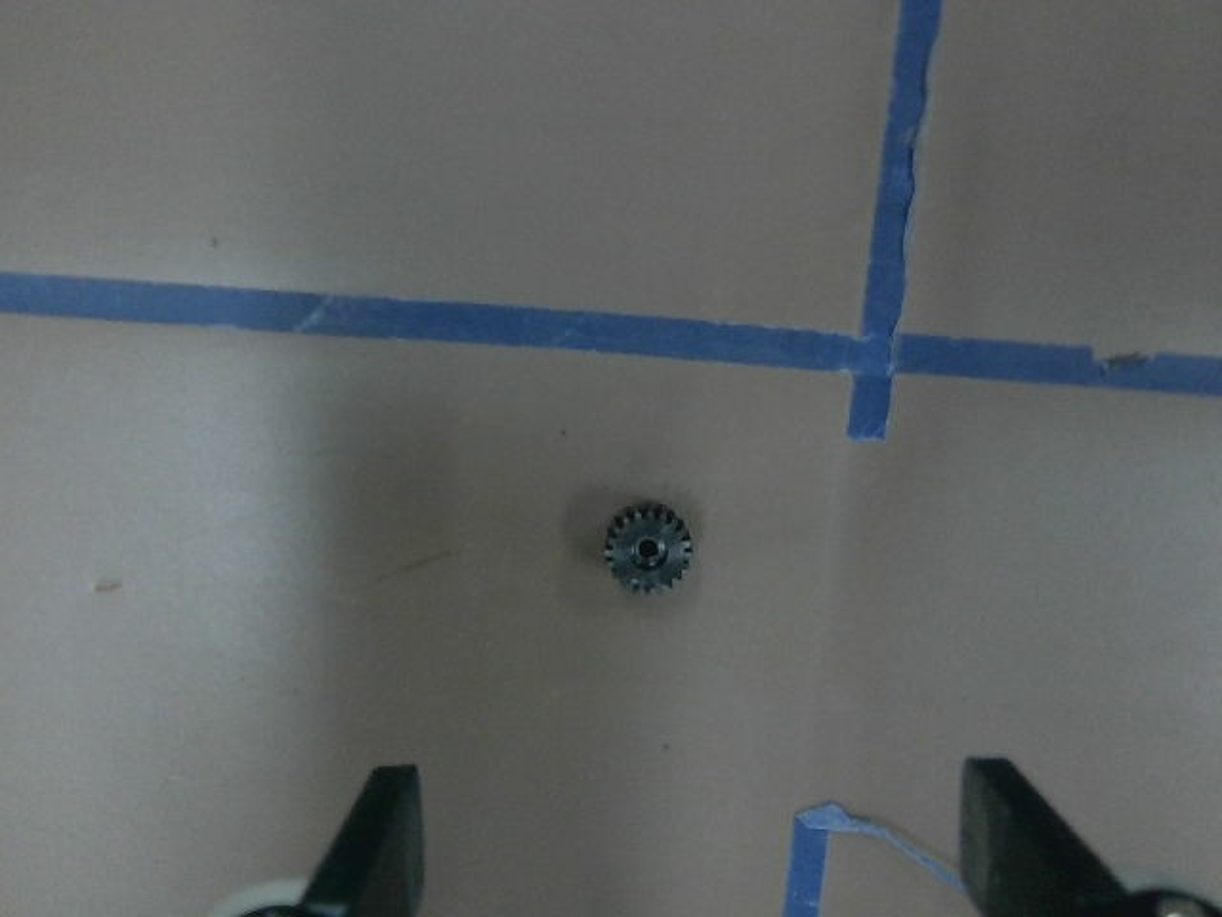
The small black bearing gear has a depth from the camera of 22 cm.
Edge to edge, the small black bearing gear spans 2 cm.
